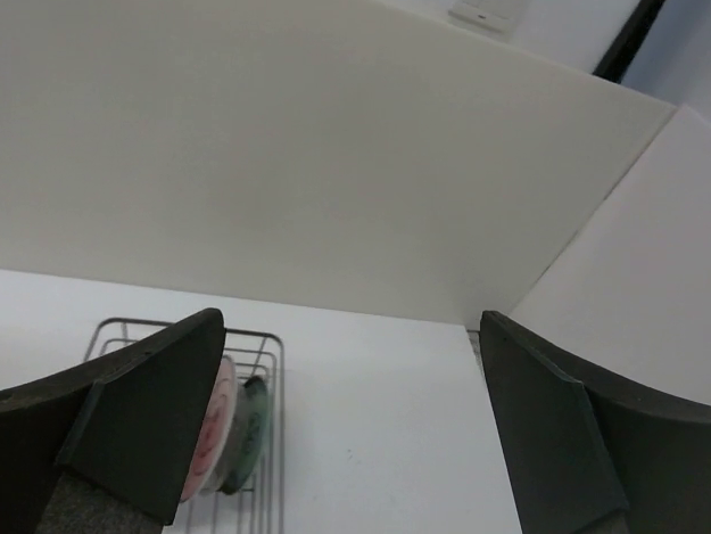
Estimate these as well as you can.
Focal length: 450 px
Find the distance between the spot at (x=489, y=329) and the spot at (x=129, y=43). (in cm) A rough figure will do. 56
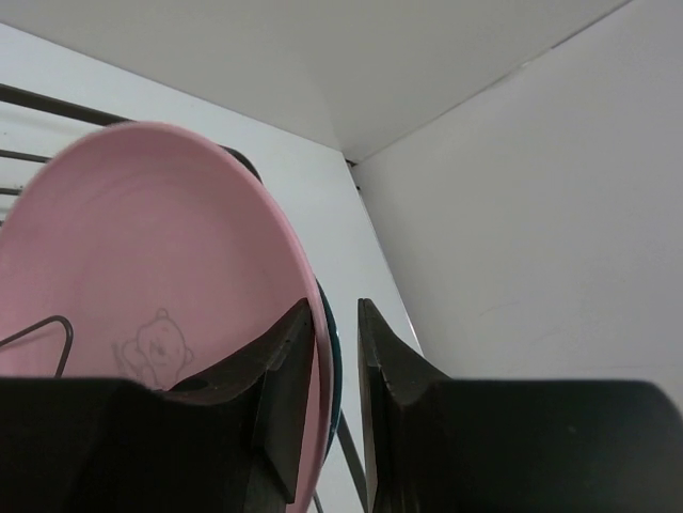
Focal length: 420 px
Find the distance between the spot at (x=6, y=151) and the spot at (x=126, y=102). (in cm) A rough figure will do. 13
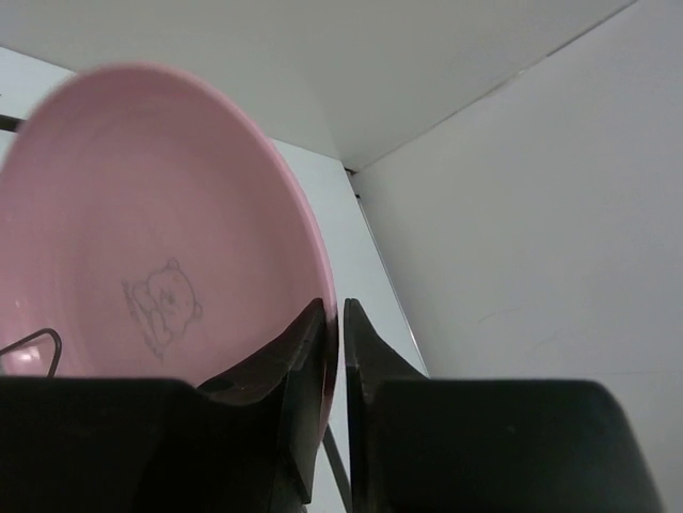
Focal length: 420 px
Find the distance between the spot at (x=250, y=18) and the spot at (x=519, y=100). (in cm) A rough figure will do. 48
